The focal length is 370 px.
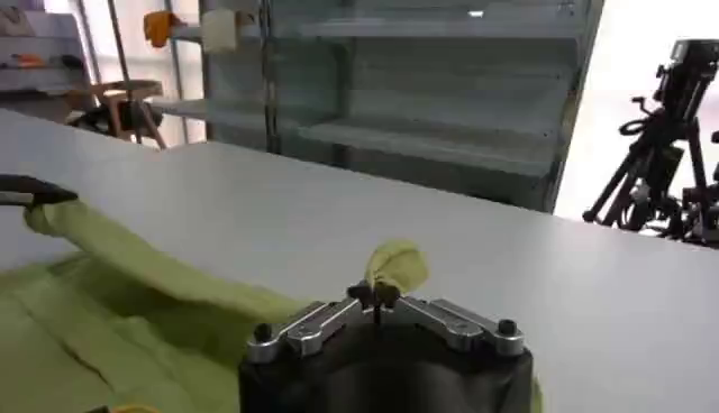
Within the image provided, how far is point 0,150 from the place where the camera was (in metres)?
0.83

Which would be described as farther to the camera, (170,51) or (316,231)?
(170,51)

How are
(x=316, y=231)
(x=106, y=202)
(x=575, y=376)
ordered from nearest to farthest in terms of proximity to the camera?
1. (x=575, y=376)
2. (x=316, y=231)
3. (x=106, y=202)

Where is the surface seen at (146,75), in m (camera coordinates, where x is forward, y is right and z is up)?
(2.751, -1.622, 1.028)

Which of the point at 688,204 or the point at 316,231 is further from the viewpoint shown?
the point at 688,204

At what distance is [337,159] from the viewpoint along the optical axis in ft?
5.72

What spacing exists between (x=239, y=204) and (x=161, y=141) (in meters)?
2.42

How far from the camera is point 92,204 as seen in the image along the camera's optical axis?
22.36 inches

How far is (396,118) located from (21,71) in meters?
3.32

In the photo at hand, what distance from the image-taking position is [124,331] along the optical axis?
310mm

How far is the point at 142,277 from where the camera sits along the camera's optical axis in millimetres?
325

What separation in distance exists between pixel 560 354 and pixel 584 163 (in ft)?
4.08

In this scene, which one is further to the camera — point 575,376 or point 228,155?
point 228,155

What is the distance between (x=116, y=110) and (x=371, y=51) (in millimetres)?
1771

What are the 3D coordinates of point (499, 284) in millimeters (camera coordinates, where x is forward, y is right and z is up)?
(397, 144, -76)

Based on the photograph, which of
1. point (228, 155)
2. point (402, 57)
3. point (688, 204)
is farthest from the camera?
point (402, 57)

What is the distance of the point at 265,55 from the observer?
125.3cm

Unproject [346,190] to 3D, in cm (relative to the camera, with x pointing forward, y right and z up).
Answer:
(64.4, -3.0, 4.0)

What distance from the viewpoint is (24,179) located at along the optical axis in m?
0.37

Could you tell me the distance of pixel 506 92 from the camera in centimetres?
134.6

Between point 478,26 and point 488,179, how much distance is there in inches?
23.68

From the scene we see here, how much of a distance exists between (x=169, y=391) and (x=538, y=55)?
55.22 inches

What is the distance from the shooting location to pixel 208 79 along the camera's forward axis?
208.0 centimetres
